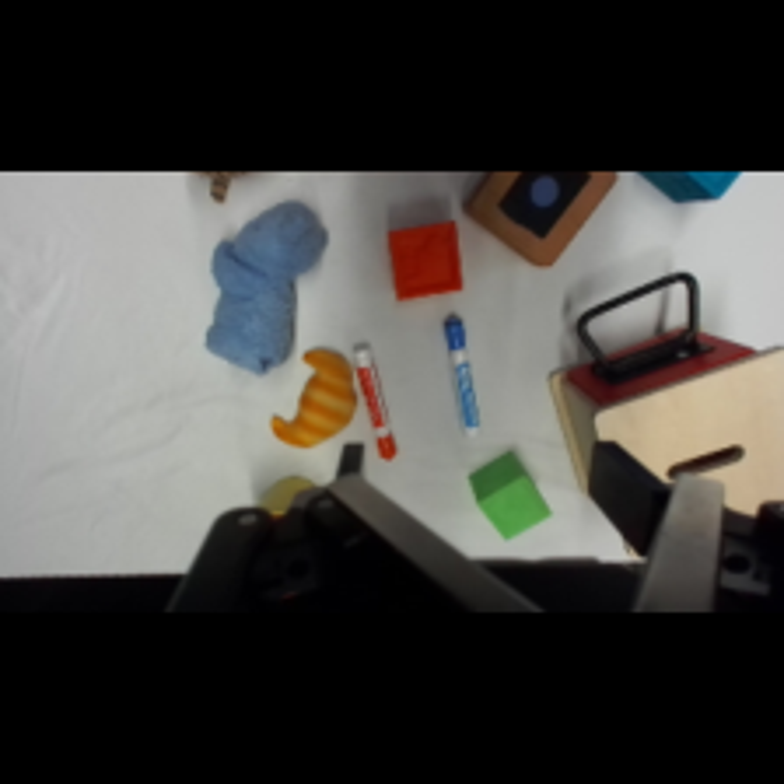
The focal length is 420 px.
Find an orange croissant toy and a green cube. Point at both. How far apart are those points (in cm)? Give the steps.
Orange croissant toy: pixel (320, 397), depth ≈ 41.7 cm
Green cube: pixel (509, 491), depth ≈ 42.9 cm
Difference across the image ≈ 21.2 cm
Depth difference = 42.9 - 41.7 = 1.2 cm
Straight-line distance = √(difference across the image² + depth difference²) = √(21.2² + 1.2²) = 21.2 cm
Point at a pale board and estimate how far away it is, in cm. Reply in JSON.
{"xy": [691, 411], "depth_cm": 32.7}
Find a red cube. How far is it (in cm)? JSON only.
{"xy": [425, 260], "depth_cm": 34.9}
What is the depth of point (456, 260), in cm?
35.0
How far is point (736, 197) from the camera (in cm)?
38.4
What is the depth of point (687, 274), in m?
0.352
